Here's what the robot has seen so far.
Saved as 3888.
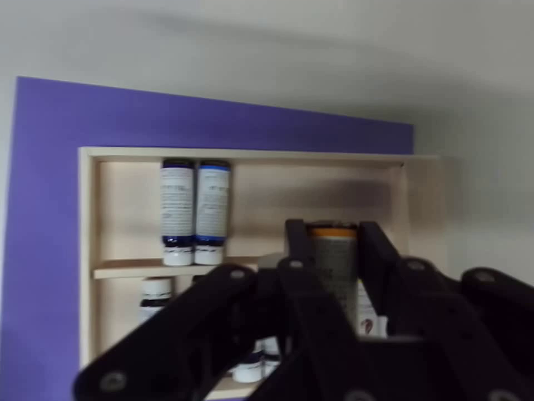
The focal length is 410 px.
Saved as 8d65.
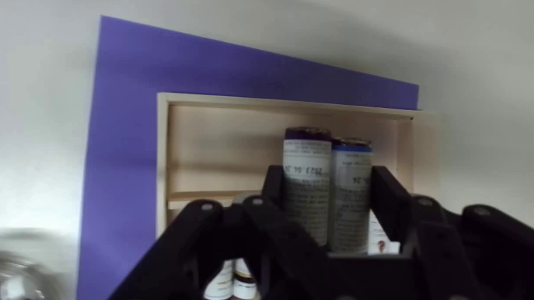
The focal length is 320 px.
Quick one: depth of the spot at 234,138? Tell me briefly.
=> 29.0 cm, roughly.
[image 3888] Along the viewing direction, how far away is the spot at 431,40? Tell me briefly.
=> Around 38.6 cm.
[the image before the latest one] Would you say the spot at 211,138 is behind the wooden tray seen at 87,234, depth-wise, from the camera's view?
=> Yes
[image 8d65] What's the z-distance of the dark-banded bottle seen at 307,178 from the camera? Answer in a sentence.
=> It's roughly 15.0 cm from the lens.
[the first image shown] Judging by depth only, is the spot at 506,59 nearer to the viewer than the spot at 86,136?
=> No
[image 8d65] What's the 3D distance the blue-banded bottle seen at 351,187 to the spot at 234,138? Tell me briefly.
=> 15.1 cm or so.
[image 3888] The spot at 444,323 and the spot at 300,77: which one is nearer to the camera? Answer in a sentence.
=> Pretty sure it's the spot at 444,323.
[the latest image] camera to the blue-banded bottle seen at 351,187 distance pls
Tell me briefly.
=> About 16.0 cm from the camera.
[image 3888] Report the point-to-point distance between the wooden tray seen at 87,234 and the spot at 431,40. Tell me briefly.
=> 34.5 cm
